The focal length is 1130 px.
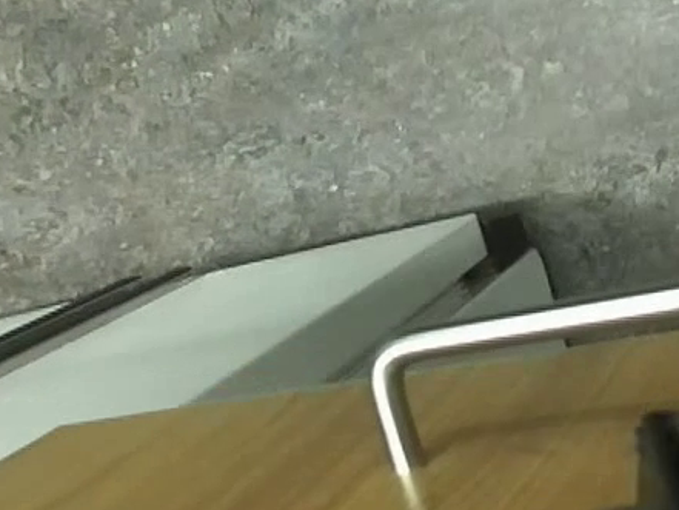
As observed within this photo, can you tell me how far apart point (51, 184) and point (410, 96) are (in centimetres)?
46.2

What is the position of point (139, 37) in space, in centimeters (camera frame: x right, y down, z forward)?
(-19.9, -21.9, 120.5)

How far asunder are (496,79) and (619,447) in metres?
0.813

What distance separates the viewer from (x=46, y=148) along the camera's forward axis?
4.292 feet

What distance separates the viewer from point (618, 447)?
0.776 ft

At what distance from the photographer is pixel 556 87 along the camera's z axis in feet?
3.261

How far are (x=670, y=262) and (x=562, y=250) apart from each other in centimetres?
10.2

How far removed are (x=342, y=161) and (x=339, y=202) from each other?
0.043 meters

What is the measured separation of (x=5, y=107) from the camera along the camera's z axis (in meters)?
1.319

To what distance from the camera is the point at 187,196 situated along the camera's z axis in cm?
123.0

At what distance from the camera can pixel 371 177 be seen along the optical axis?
1.113 meters

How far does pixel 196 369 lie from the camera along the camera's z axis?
0.662 metres

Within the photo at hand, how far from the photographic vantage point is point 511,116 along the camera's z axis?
3.355ft

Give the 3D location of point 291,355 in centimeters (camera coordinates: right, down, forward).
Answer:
(-2.7, 5.9, 66.9)

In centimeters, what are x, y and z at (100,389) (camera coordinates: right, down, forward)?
(-13.9, 8.0, 68.5)

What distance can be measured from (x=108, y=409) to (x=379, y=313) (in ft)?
0.692

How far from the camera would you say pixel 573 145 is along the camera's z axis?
3.286 feet

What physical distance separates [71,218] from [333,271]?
523 millimetres
